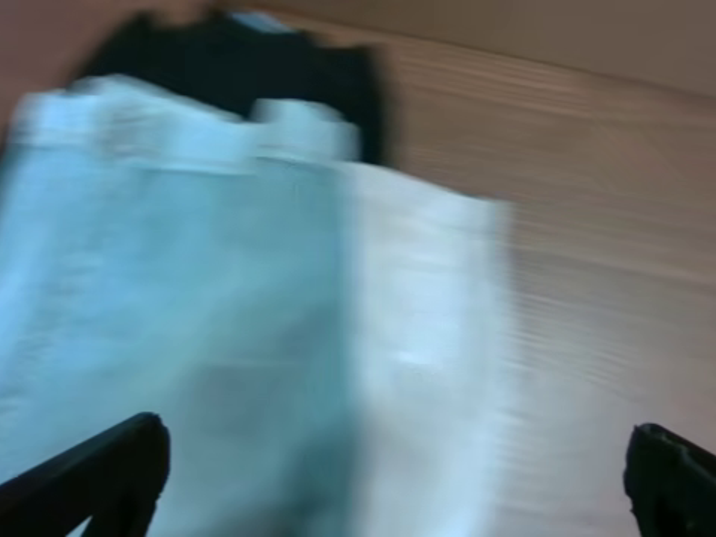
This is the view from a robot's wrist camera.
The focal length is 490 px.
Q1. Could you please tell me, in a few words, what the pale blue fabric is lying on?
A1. A brown wood-grain surface

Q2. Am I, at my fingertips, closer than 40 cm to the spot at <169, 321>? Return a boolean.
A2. True

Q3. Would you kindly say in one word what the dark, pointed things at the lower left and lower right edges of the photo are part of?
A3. Gripper

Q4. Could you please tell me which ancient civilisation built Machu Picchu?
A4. Machu Picchu was built by the Inca civilisation.

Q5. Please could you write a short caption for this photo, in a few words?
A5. Blurry view of clothing between gripper fingers

